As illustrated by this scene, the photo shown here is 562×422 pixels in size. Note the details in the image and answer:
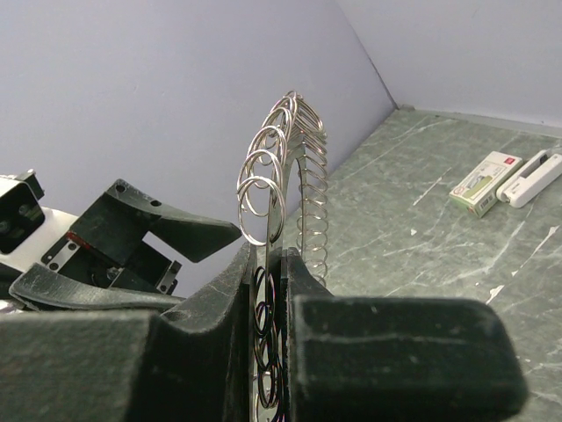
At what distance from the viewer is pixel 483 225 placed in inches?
21.92

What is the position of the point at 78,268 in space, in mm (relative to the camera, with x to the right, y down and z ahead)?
(-163, 47, 266)

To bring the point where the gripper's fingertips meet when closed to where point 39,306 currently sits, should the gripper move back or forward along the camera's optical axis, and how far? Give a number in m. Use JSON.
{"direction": "forward", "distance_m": 0.077}

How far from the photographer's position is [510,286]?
475 millimetres

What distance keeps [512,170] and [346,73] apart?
0.463m

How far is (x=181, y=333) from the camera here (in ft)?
0.140

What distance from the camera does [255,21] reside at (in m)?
0.725

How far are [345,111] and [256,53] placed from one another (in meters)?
0.274

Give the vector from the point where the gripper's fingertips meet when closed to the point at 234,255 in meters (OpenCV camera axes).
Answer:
(-0.136, 0.105, 0.751)

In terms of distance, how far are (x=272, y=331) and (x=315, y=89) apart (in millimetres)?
798

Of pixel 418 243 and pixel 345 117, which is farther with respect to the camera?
pixel 345 117

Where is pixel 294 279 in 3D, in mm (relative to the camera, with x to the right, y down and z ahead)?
(2, 21, 101)

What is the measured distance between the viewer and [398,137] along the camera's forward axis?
83.9 cm

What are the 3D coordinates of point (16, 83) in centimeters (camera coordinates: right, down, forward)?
(-47.3, -21.8, 59.5)

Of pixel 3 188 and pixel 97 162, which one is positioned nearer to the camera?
pixel 3 188

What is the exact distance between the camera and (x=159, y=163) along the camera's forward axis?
74.0cm

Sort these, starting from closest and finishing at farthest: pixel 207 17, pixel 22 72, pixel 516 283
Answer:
pixel 516 283, pixel 22 72, pixel 207 17

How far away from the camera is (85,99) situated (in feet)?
2.115

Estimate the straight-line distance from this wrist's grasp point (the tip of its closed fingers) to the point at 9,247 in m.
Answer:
0.227

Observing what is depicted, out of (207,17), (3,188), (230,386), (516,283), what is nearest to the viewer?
(230,386)

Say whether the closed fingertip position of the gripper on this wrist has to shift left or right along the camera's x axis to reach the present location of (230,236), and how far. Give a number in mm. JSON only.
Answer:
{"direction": "left", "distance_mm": 43}

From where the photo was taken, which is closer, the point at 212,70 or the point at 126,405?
the point at 126,405

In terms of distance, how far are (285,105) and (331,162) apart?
0.799 meters

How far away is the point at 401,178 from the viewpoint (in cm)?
74.0

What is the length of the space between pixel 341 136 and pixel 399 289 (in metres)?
0.469

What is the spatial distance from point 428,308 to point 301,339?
14mm

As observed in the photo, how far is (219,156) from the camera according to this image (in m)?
0.791
